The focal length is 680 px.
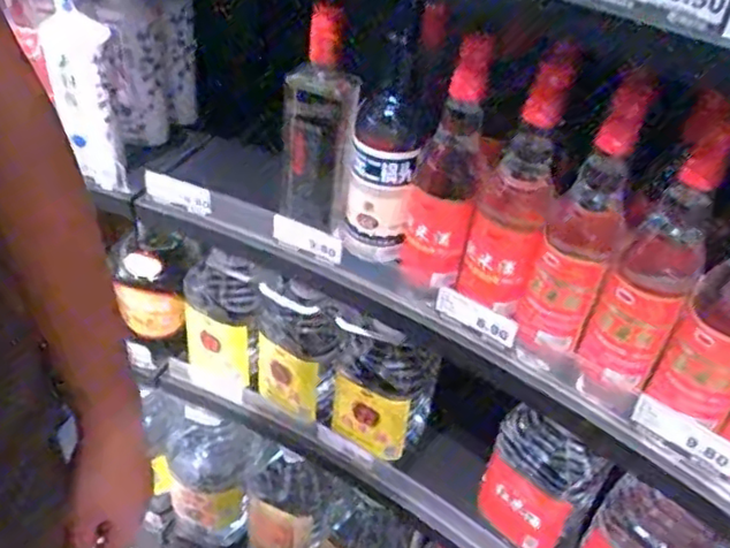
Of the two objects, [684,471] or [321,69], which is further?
[321,69]

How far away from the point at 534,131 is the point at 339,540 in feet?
2.286

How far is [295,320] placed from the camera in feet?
2.835

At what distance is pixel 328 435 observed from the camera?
938 mm

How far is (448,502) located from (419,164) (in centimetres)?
44.8

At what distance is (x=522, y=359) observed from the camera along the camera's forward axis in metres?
0.674

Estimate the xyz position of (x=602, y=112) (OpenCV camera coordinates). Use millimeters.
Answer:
(177, -120, 503)

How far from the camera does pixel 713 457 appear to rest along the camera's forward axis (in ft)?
1.869

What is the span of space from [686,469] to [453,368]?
0.829 feet

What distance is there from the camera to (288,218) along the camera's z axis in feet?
2.505

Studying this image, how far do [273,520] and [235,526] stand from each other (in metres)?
0.090

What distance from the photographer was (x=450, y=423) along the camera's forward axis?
32.06 inches

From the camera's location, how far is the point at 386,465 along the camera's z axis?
0.905m

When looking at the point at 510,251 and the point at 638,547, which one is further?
the point at 638,547

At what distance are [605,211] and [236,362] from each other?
558 mm

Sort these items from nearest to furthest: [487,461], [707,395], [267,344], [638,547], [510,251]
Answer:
[707,395] < [510,251] < [638,547] < [487,461] < [267,344]

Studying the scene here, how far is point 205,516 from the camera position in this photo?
3.600ft

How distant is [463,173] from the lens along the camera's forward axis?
666 millimetres

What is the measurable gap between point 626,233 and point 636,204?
0.046 meters

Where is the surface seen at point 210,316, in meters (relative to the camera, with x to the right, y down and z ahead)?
(-0.215, 0.058, 0.937)

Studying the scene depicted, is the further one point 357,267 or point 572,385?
point 357,267

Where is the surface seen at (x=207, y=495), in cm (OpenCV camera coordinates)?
(-25.1, 35.4, 107.9)

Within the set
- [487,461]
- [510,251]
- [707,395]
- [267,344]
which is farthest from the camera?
[267,344]
